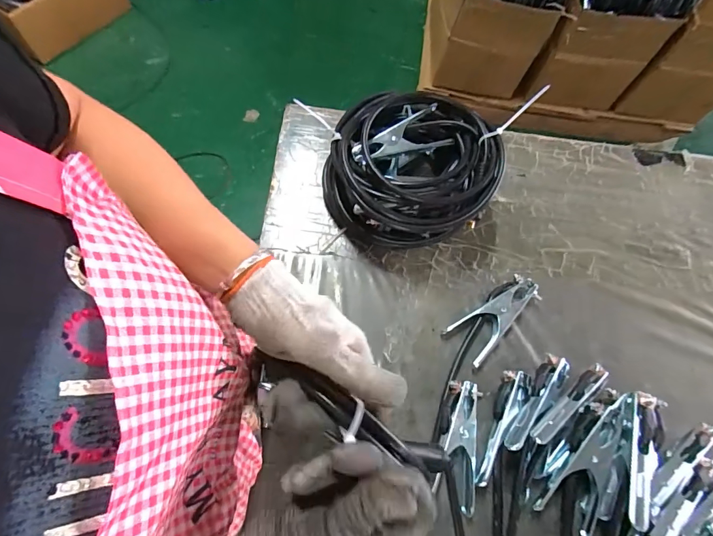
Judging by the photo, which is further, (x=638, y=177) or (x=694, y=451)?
(x=638, y=177)

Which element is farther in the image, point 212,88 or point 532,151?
point 212,88

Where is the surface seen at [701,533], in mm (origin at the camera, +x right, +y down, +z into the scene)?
(336, 259, 406)

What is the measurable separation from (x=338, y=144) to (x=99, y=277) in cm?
38.7

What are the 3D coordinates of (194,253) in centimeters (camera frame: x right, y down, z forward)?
(-11.8, -1.0, 29.3)

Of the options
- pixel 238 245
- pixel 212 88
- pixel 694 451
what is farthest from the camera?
pixel 212 88

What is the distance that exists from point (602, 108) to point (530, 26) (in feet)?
1.414

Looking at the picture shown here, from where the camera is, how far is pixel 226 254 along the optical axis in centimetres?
29.9

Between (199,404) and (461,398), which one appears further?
(461,398)

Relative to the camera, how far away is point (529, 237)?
1.892 ft

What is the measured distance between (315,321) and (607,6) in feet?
4.242

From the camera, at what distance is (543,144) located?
2.096ft

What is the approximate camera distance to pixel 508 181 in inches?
23.82

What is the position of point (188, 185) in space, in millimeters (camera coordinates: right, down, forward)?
(-131, -64, 313)

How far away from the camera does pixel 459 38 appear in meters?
1.280

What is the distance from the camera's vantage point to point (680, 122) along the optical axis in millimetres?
1390

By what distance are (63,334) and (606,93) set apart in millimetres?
1626

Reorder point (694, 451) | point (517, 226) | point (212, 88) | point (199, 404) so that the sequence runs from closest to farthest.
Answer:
point (199, 404)
point (694, 451)
point (517, 226)
point (212, 88)

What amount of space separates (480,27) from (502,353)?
110.3cm

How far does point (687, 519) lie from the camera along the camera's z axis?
1.354 feet

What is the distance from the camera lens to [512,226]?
1.918 feet

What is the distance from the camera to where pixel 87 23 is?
1.610 m

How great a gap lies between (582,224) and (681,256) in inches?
5.29
